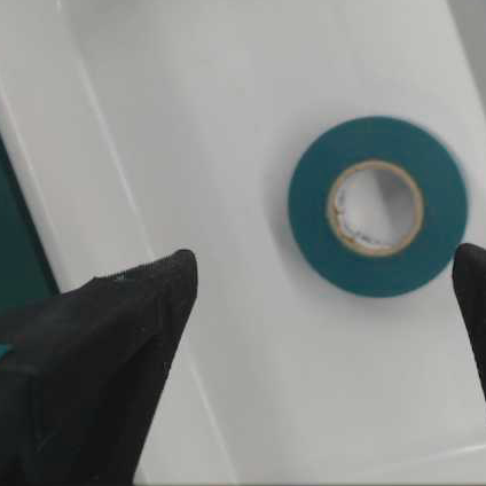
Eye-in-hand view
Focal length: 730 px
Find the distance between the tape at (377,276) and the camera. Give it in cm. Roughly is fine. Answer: 28
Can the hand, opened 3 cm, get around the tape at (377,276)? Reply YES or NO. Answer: NO
